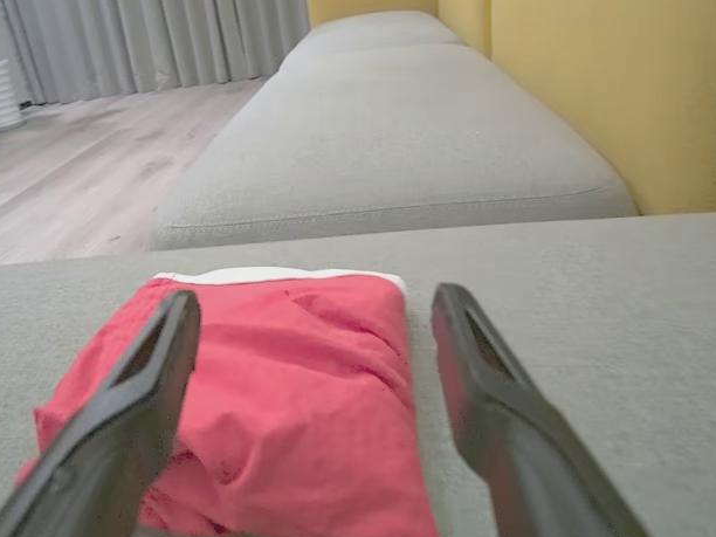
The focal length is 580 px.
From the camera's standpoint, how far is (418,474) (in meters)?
0.210

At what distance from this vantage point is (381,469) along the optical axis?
0.200 meters

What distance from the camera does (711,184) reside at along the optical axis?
57.4 cm

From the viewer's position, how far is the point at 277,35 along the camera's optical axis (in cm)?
359.4

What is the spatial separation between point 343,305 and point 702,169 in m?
0.474

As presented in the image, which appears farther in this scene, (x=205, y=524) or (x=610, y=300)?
(x=610, y=300)

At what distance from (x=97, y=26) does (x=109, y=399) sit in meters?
4.154

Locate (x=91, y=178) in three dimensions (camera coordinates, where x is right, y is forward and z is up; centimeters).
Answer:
(-98.1, 205.2, 33.2)

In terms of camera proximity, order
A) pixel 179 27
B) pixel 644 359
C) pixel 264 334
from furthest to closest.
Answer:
1. pixel 179 27
2. pixel 644 359
3. pixel 264 334

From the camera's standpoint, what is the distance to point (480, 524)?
21.6 centimetres

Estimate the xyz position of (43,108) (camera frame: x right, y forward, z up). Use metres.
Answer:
(-2.056, 3.601, 1.051)

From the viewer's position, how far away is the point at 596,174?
65.5cm

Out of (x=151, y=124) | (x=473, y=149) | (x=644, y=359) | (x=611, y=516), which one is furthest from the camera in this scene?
(x=151, y=124)

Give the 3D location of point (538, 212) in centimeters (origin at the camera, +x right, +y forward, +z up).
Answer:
(19.0, 63.1, 6.0)

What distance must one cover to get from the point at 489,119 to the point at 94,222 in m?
1.276

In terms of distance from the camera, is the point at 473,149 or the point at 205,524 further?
the point at 473,149

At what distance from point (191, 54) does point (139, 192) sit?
2.141 metres

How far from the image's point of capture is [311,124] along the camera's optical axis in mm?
847

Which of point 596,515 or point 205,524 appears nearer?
point 596,515

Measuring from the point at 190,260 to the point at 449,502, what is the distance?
0.299 metres

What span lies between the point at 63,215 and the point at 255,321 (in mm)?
1733

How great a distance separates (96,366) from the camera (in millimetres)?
255

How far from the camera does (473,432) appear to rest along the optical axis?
8.9cm
